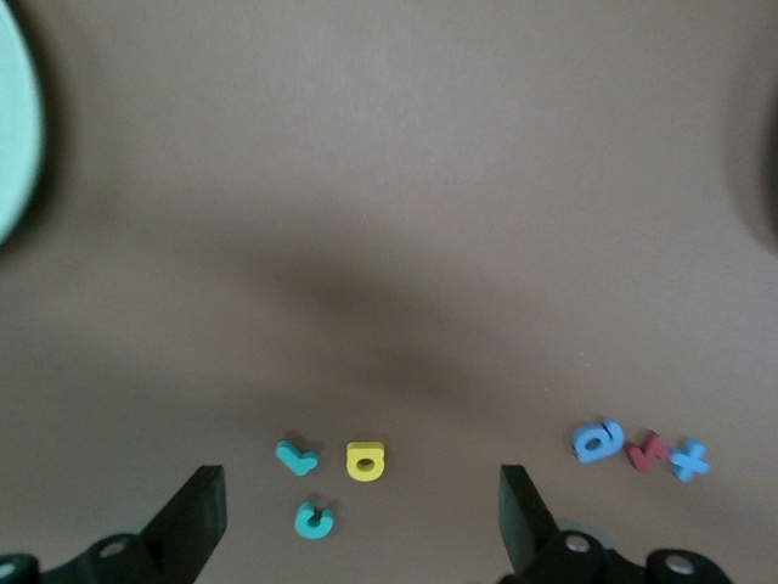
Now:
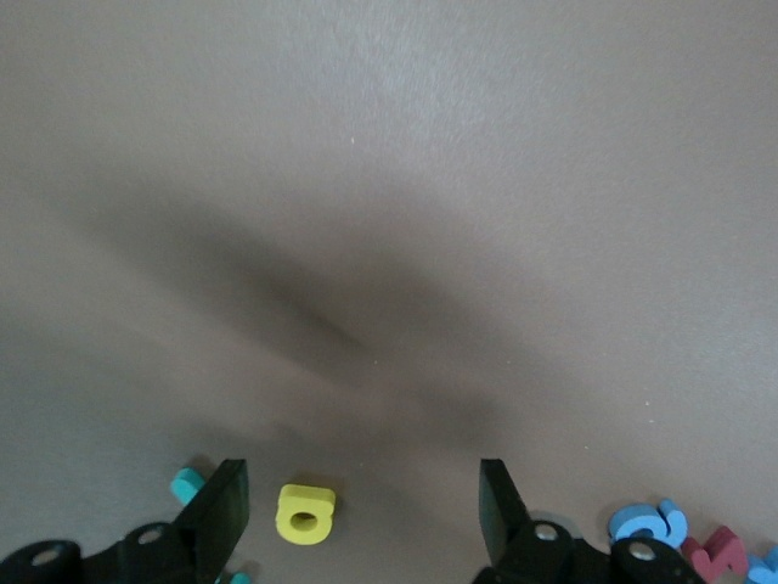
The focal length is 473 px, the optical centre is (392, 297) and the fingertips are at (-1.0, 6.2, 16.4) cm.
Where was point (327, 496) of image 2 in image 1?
[378, 446]
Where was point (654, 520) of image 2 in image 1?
[600, 431]
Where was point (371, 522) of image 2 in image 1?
[409, 460]
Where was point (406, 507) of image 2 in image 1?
[431, 447]
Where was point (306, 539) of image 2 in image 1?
[369, 477]
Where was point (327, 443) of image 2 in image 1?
[373, 410]
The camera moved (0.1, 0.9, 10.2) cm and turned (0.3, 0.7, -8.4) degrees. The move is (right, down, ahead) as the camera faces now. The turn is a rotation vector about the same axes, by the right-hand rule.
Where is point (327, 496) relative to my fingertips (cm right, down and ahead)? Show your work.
In image 1: (378, 446)
Lens distortion: small
Corrected for the turn = (378, 446) rotated by (-0.3, -0.7, 8.4) degrees = (350, 445)
Parallax in y = 445 - 496 = -51 px
Pixels from centre = 445 - 297 = 148 px
Depth = (focal length * move down - pixels from centre * move ahead) / parallax = (473 * 0.9 - 148 * 10.2) / (-51) = (425.7 - 1509.6) / (-51) = -1083.9 / (-51) = 21.3 cm
Right of the camera = (x - centre x) * depth / focal length = (327 - 392) * 21.3 / 473 = -2.9 cm
Down from the camera = (y - centre y) * depth / focal length = (496 - 297) * 21.3 / 473 = 9.0 cm
Offset = (right, down, depth) - fingertips = (-2.9, 9.0, 21.3) - (-1.0, 6.2, 16.4) = (-1.9, 2.8, 4.9) cm
Between the fingers? no
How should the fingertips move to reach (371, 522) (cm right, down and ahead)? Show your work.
In image 1: (409, 460)
Lens distortion: small
Corrected for the turn = (409, 460) rotated by (-0.3, -0.7, 8.4) degrees = (379, 463)
Parallax in y = 463 - 522 = -59 px
Pixels from centre = 463 - 297 = 166 px
Depth = (focal length * move down - pixels from centre * move ahead) / parallax = (473 * 0.9 - 166 * 10.2) / (-59) = (425.7 - 1693.2) / (-59) = -1267.5 / (-59) = 21.5 cm
Right of the camera = (x - centre x) * depth / focal length = (371 - 392) * 21.5 / 473 = -1.0 cm
Down from the camera = (y - centre y) * depth / focal length = (522 - 297) * 21.5 / 473 = 10.2 cm
Offset = (right, down, depth) - fingertips = (-1.0, 10.2, 21.5) - (-1.0, 6.2, 16.4) = (0.0, 4.0, 5.1) cm
Between the fingers? no
